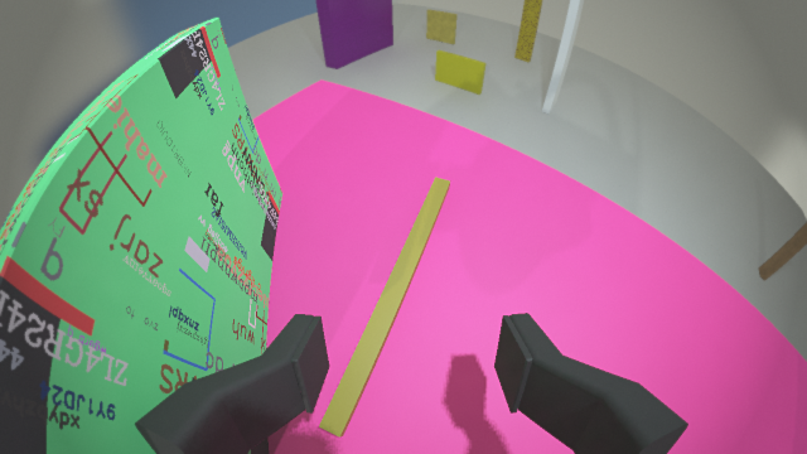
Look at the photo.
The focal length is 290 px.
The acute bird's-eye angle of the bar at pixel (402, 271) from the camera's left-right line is 69 deg.
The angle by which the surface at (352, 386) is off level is 0 deg.
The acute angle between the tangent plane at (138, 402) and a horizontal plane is 90 deg.
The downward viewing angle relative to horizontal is 53 deg.
